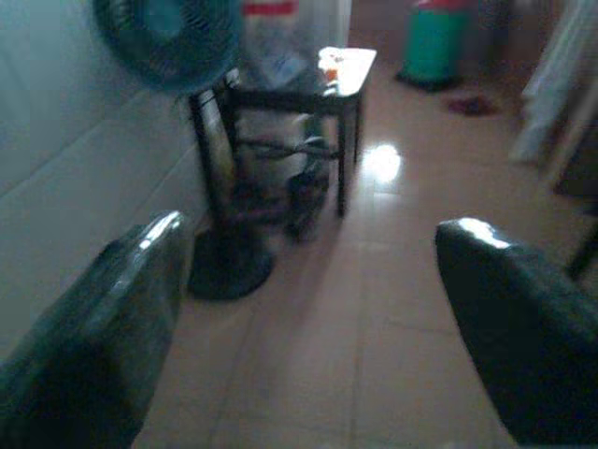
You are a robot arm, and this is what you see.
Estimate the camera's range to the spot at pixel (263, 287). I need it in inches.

40.8 inches

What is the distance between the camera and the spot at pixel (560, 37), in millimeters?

1227 millimeters

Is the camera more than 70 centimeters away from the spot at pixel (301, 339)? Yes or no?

yes

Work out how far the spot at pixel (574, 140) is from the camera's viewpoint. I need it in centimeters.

121.7 centimeters

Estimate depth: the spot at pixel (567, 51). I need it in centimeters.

121.4 centimeters

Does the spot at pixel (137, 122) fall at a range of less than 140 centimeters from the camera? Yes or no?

yes

